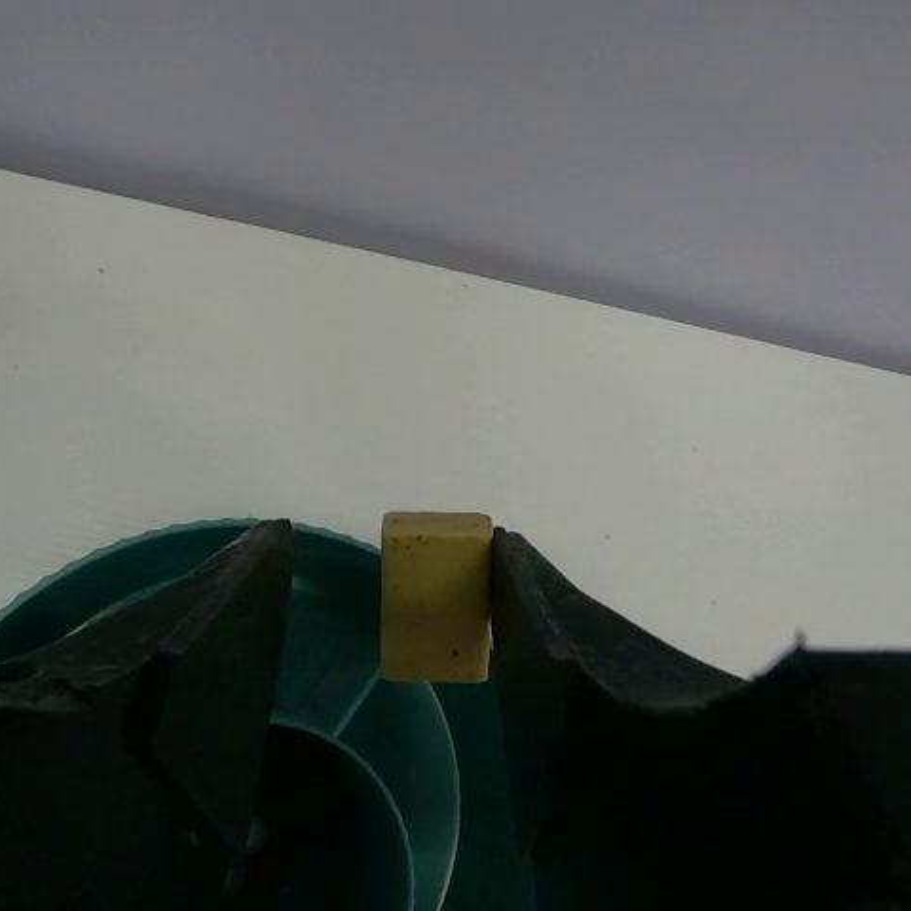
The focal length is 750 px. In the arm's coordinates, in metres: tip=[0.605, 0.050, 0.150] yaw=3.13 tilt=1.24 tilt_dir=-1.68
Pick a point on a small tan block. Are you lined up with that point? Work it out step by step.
Small tan block: pixel (435, 551)
Where the gripper would land if lowered vertically: (385, 545)
Error right in the image ≈ 0.006 m
Error up in the image ≈ -0.004 m
Image right, in the arm's axes = (cos(yaw), sin(yaw)) = (cos(3.13), sin(3.13)) = (-1.000, 0.012)
Image up, in the arm's axes = (-sin(yaw), cos(yaw)) = (-0.012, -1.000)
Move = error right * image right + error up * image up = 0.006 * (-1.000, 0.012) + (-0.004) * (-0.012, -1.000) = (-0.006, 0.004) m
Goal = tip + move = (0.605, 0.050) + (-0.006, 0.004) = (0.599, 0.054) m
Distance to move = sqrt((-0.006)^2 + 0.004^2) = 0.007 m
Lined up (within 0.02 m)? 0.007 < 0.02, so yes
